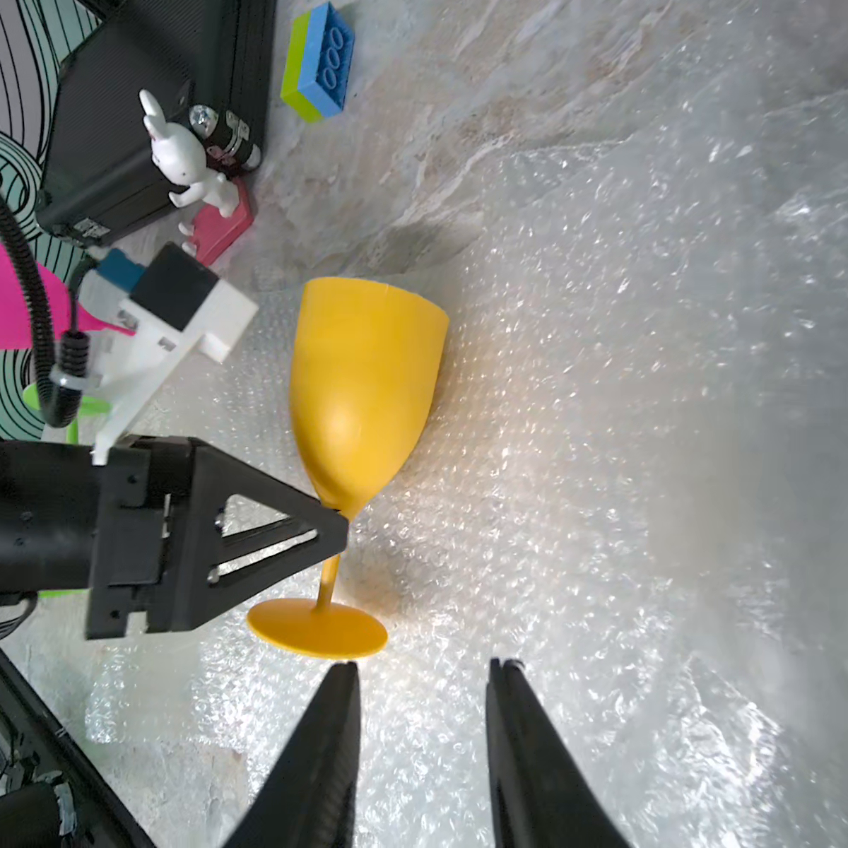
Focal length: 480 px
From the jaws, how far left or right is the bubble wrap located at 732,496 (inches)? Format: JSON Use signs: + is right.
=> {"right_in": 5.2}
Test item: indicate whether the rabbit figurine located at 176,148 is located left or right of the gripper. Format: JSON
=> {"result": "left"}
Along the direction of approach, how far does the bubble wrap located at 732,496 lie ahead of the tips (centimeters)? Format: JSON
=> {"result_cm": 10.3}
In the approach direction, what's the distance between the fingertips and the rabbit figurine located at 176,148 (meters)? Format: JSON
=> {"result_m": 0.345}
